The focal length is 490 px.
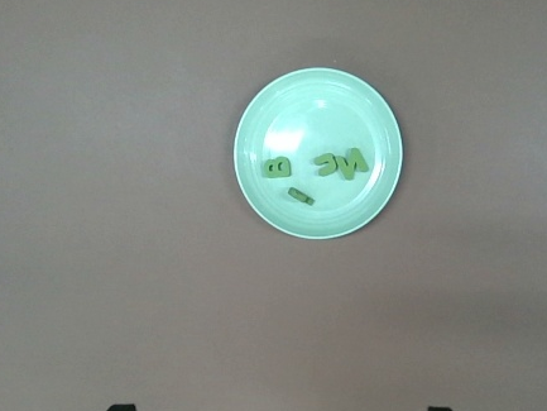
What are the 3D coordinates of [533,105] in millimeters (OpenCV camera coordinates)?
(311, -120, 571)

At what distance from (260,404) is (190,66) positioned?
1.455 ft

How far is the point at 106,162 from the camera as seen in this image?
0.64 metres

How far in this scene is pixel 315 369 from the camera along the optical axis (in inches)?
24.78

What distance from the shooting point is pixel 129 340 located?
2.164ft

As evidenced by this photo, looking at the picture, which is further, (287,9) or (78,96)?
(78,96)

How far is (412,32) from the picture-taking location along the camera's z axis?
0.58 m

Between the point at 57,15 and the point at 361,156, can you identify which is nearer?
the point at 361,156

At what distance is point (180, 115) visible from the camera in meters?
0.63

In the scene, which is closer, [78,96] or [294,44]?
[294,44]

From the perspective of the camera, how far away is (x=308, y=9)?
0.60 m

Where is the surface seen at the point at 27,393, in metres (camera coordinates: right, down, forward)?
(-0.343, 0.263, 0.685)

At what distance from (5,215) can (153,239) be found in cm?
19.9

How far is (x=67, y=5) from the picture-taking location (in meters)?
0.63

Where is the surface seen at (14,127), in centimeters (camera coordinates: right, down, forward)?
(-32.7, -9.8, 65.6)

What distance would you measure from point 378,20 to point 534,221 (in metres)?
0.31

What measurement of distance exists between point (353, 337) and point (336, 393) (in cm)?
8.2

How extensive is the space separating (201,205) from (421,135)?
286 mm

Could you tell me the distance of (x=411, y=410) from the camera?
0.62 meters

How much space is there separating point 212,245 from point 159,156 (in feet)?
0.43

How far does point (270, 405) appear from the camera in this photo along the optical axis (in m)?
0.64
